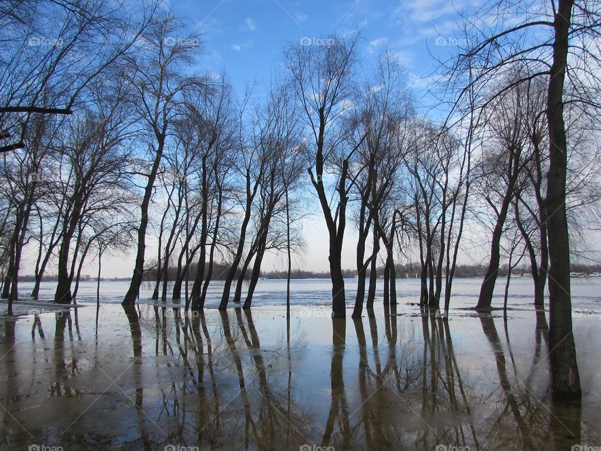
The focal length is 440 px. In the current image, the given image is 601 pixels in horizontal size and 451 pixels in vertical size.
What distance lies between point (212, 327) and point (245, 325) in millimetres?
1435

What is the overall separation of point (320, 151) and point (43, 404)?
13619 millimetres

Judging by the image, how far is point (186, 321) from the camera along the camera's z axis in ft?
56.3

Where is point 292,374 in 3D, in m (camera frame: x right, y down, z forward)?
(-0.15, 2.57, 7.67)

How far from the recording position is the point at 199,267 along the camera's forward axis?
79.1 ft

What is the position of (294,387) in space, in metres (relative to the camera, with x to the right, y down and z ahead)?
(-0.09, 2.47, 6.78)

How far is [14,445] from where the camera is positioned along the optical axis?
4405 millimetres

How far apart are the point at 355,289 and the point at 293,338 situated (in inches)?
1710

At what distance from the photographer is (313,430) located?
493 centimetres

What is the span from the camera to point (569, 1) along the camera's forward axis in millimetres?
6307

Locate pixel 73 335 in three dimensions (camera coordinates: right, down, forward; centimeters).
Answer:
(-653, 315, 1279)

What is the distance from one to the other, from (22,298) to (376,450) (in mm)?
37400

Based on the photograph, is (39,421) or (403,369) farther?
(403,369)

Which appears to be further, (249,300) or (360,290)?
(249,300)

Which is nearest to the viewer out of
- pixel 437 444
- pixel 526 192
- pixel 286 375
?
pixel 437 444

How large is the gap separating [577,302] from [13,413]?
30.8 meters

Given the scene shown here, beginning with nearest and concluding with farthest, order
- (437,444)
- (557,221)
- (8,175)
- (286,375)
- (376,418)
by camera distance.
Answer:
(437,444), (376,418), (557,221), (286,375), (8,175)

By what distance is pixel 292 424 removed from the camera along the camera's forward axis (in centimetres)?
510

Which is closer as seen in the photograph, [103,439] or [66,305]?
[103,439]

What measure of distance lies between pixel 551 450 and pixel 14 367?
8559 millimetres

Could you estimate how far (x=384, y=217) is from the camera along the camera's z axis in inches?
970

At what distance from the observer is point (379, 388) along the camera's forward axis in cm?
677

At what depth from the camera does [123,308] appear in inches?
957
